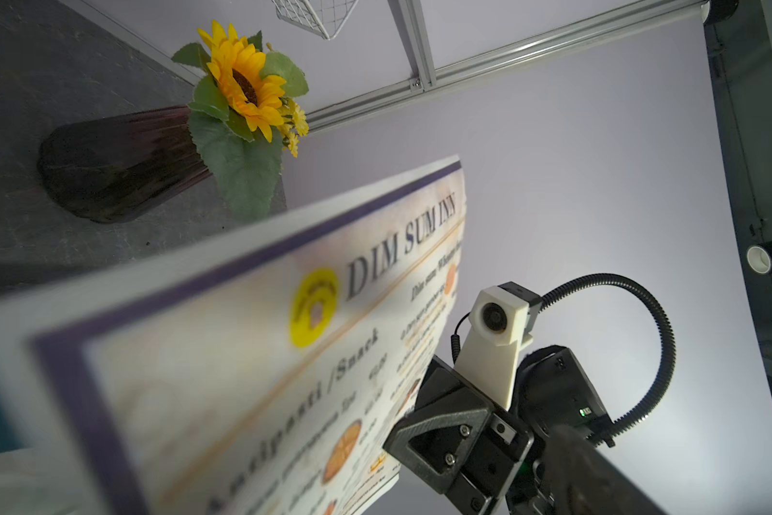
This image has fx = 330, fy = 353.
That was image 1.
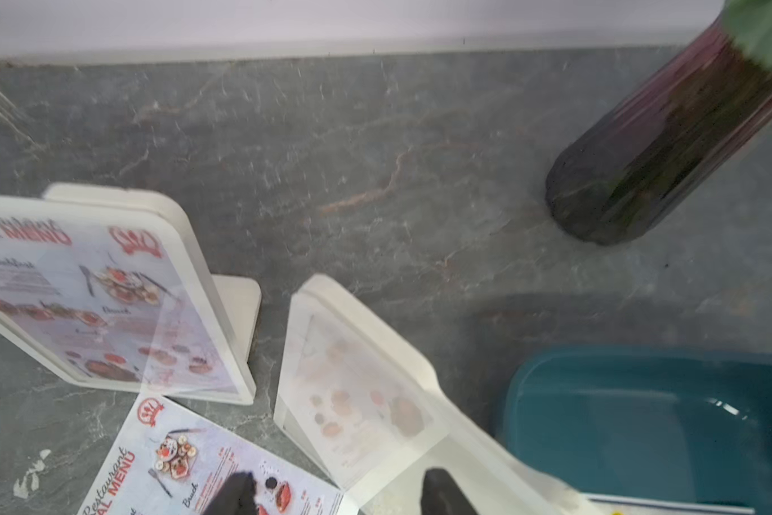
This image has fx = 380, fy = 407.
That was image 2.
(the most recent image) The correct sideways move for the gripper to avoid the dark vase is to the left.
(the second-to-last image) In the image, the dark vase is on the left.
